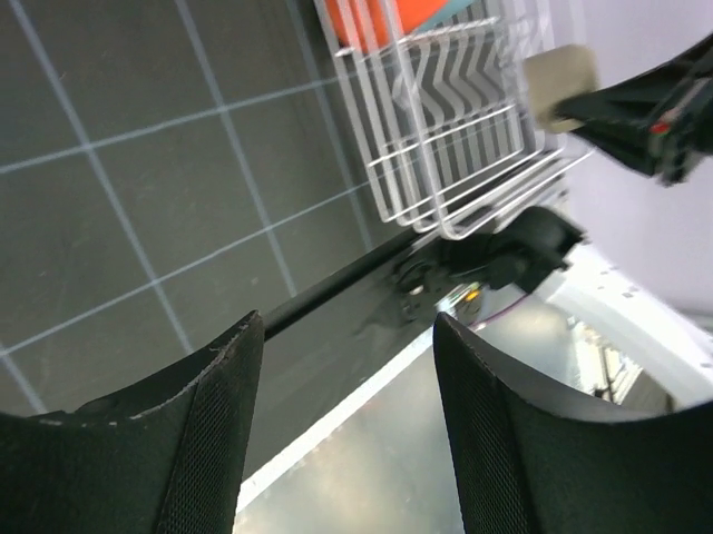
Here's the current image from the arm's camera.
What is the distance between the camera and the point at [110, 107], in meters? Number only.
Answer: 0.315
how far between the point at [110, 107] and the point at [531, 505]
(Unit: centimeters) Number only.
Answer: 35.8
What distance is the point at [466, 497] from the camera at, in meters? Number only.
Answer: 0.107
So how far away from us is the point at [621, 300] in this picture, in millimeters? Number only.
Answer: 416
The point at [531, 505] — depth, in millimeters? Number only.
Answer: 70
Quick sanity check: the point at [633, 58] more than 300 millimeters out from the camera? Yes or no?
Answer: Yes.
